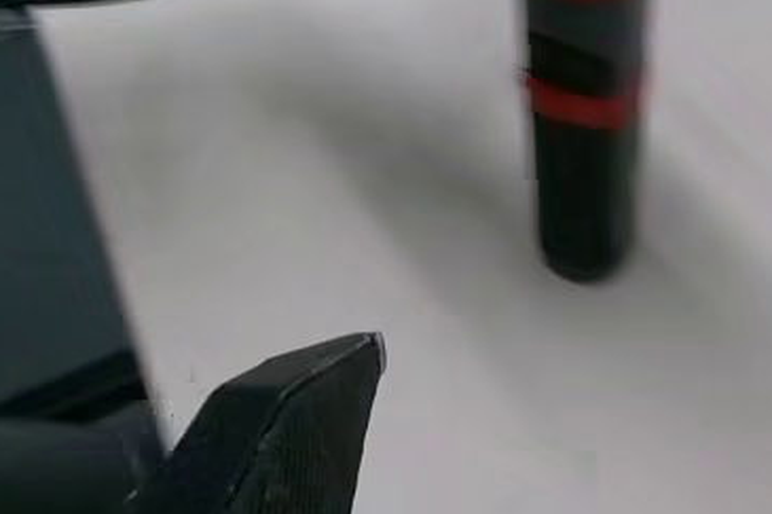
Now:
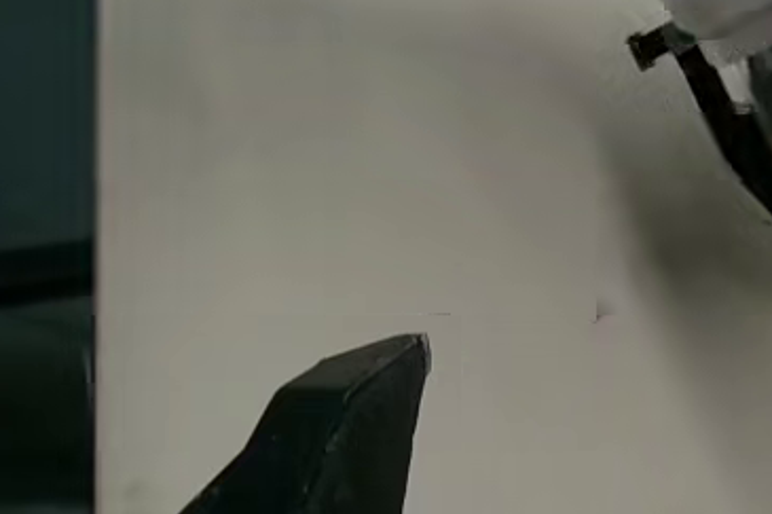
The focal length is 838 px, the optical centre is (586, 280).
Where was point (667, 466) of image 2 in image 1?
[718, 335]
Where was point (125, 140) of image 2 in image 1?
[109, 184]
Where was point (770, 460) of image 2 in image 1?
out of view
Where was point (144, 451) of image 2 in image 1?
hidden
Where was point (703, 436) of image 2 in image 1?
[745, 299]
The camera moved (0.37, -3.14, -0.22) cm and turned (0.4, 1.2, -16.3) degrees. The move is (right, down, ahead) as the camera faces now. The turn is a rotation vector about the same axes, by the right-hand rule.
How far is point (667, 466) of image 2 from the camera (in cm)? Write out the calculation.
In image 1: (718, 335)
Lens distortion: small
Corrected for the turn = (718, 335) rotated by (-0.4, -1.2, 16.3) degrees = (679, 373)
Shift in y = 373 - 466 = -93 px
Pixels from centre = 373 - 280 = 93 px
Depth = (focal length · move down - pixels from centre · move ahead) / shift = (838 · (-3.14) - 93 · (-0.22)) / (-93) = (-2631.32 - (-20.46)) / (-93) = -2610.86 / (-93) = 28.1 cm
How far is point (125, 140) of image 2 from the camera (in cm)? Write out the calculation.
In image 1: (109, 184)
Lens distortion: small
Corrected for the turn = (109, 184) rotated by (-0.4, -1.2, 16.3) degrees = (132, 55)
Shift in y = 55 - 140 = -85 px
Pixels from centre = 55 - 280 = -225 px
Depth = (focal length · move down - pixels from centre · move ahead) / shift = (838 · (-3.14) - (-225) · (-0.22)) / (-85) = (-2631.32 - 49.5) / (-85) = -2680.82 / (-85) = 31.5 cm
